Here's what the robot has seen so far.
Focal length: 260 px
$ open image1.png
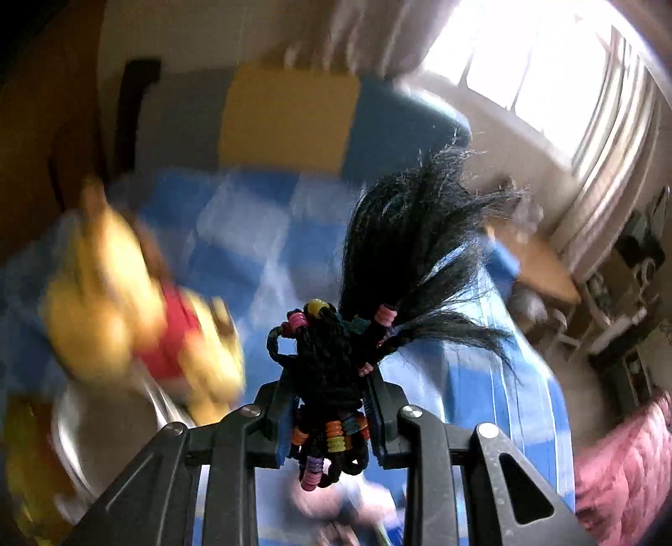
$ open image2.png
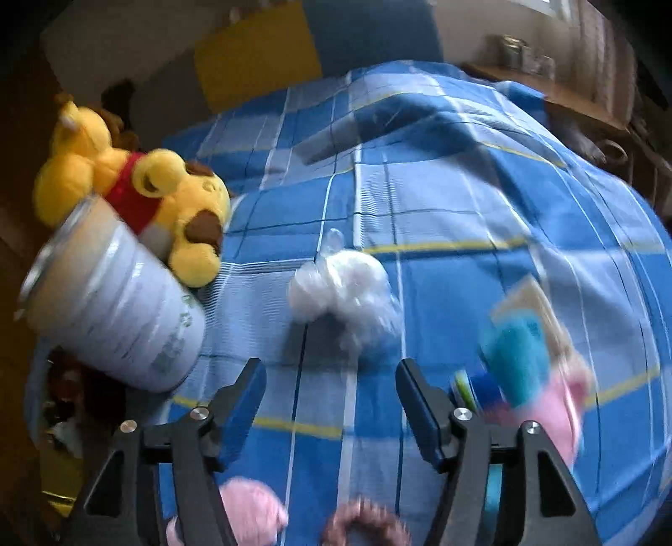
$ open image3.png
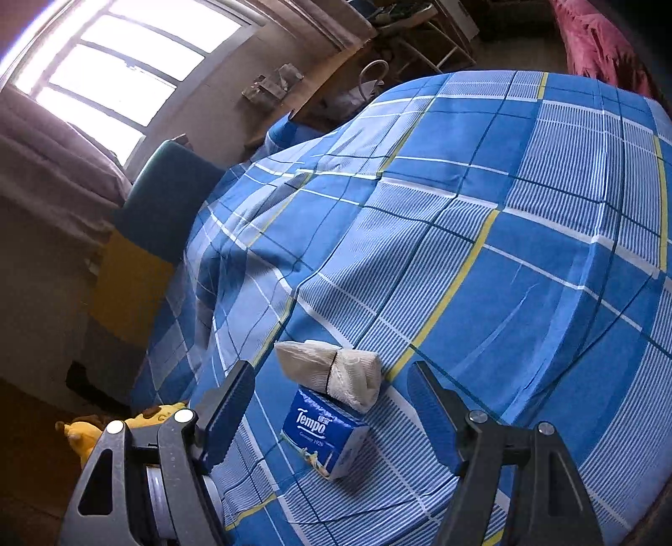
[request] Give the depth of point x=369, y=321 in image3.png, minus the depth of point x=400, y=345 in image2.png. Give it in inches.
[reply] 1.7 in
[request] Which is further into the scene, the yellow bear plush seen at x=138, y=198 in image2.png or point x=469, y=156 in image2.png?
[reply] point x=469, y=156 in image2.png
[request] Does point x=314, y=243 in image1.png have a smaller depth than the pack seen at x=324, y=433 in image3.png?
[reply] no
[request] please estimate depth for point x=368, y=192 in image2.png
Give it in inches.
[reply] 11.1 in
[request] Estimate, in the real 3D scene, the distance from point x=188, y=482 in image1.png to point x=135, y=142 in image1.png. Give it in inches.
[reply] 40.7 in
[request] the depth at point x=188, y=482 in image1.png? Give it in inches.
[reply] 2.1 in
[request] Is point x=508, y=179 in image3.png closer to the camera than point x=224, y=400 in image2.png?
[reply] no
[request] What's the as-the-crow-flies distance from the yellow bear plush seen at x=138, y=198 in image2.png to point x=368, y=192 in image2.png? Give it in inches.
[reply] 9.7 in
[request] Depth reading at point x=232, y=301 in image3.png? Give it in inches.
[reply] 17.6 in
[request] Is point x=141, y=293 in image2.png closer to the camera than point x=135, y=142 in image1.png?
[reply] yes
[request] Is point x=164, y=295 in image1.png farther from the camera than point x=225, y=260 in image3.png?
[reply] no
